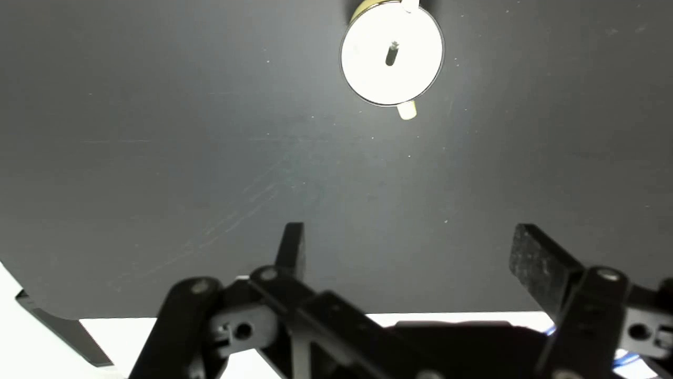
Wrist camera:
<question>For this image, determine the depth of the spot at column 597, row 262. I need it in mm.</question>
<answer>616</answer>
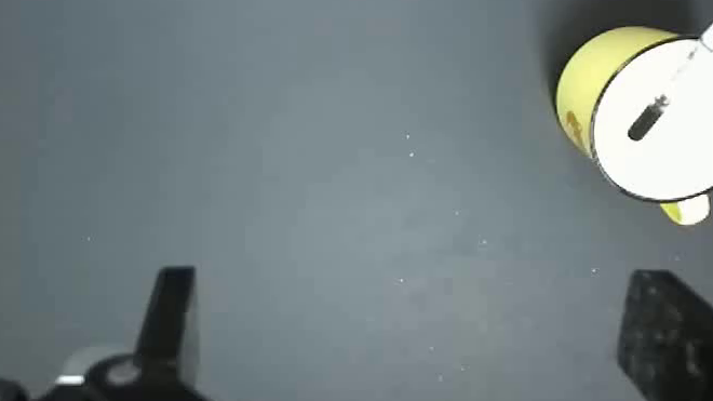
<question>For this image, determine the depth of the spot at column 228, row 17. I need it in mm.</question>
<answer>516</answer>
